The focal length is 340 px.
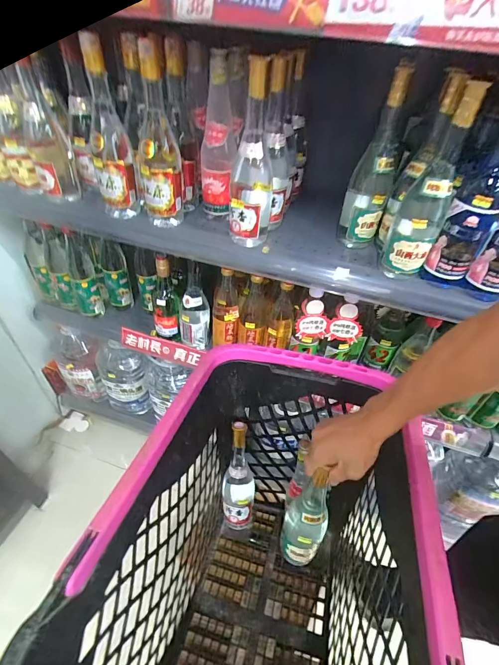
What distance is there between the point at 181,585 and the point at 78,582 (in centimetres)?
31.5

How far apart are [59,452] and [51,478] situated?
0.278 ft

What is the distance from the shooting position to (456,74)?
1.482ft

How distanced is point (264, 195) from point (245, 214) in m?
0.071

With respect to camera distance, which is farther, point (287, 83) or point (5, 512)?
point (5, 512)

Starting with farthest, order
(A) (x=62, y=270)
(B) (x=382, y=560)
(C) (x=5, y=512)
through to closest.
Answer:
(C) (x=5, y=512)
(A) (x=62, y=270)
(B) (x=382, y=560)

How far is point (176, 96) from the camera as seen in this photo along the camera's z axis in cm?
59.6

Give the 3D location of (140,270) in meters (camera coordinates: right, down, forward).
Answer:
(-0.282, -0.162, 0.885)

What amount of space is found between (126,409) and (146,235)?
659 mm

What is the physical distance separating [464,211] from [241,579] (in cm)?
79.9

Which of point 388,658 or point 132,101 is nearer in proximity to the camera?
point 388,658

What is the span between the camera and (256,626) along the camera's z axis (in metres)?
0.670

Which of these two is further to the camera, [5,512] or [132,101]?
[5,512]

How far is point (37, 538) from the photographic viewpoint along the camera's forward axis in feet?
3.453

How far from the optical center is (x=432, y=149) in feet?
1.660

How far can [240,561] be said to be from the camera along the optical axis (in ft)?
2.430

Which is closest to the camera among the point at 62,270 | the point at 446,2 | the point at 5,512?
the point at 446,2

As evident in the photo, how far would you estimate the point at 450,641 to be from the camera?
0.981 ft

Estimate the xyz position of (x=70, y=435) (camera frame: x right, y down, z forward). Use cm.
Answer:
(-63.7, 36.6, 121.5)

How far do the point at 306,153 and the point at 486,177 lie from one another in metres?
0.377

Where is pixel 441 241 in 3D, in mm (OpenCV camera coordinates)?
(297, -140, 527)

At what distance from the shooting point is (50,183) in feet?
2.174

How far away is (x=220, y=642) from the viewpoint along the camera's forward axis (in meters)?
0.650
